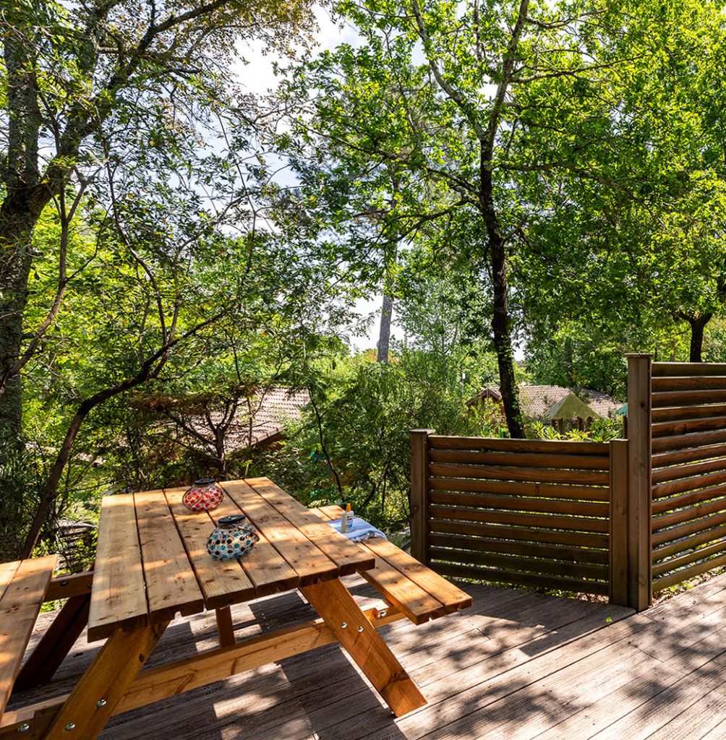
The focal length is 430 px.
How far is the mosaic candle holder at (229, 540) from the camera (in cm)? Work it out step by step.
Opposite edges: (207, 538), (259, 538)
Real size ≈ 20.7 cm
Size in pixels = 259 − 207 = 52 px
Depth = focal length × real size ÷ size in pixels = 430 × 20.7 ÷ 52 = 171.2 cm
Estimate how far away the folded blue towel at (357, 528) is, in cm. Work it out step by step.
Opposite edges: (328, 521), (386, 539)
Real size ≈ 36.9 cm
Size in pixels = √((386 − 328)² + (539 − 521)²) = 61 px
Depth = focal length × real size ÷ size in pixels = 430 × 36.9 ÷ 61 = 260.1 cm
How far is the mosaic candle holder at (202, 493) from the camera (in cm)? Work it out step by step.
Opposite edges: (182, 496), (223, 496)
Real size ≈ 22.0 cm
Size in pixels = 223 − 182 = 41 px
Depth = focal length × real size ÷ size in pixels = 430 × 22.0 ÷ 41 = 230.7 cm
